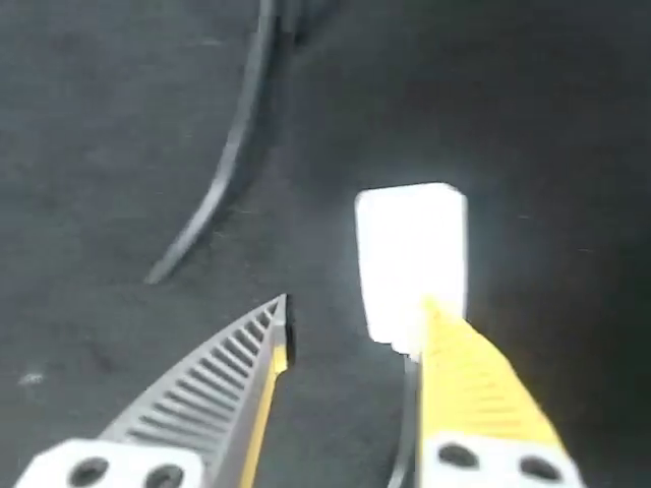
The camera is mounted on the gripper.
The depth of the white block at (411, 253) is 13.8 cm.
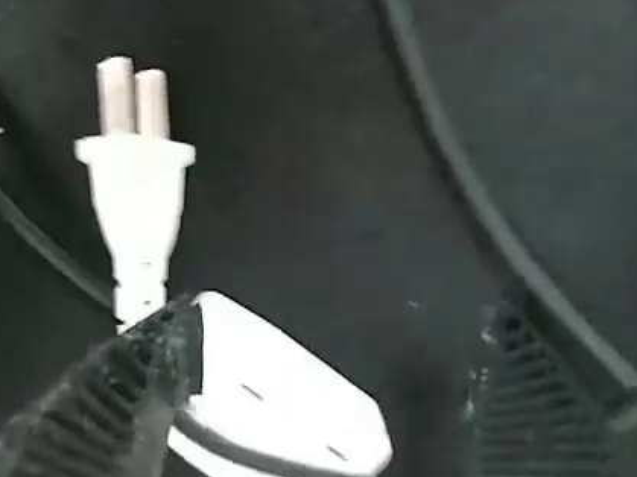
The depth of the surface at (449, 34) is 15.0 cm.
